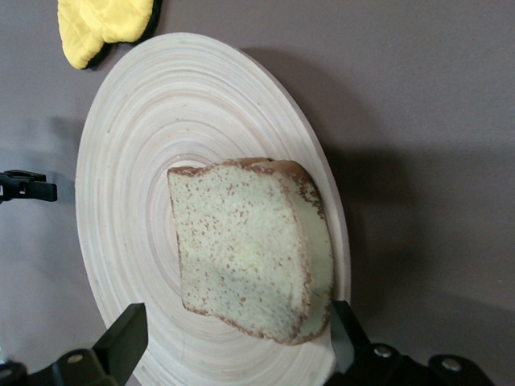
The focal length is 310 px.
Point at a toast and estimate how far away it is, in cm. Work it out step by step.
Location: (241, 257)
Endpoints: (243, 159), (265, 338)
Span in the image = sqrt((265 - 243)^2 + (338 - 159)^2) = 180 px
True span: about 10.6 cm
Depth = focal length * true span / span in the image = 310 * 10.6 / 180 = 18.3 cm
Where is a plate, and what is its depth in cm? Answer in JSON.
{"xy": [138, 161], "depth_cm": 29.1}
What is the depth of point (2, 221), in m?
0.654
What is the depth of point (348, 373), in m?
0.089
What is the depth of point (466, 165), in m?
0.156
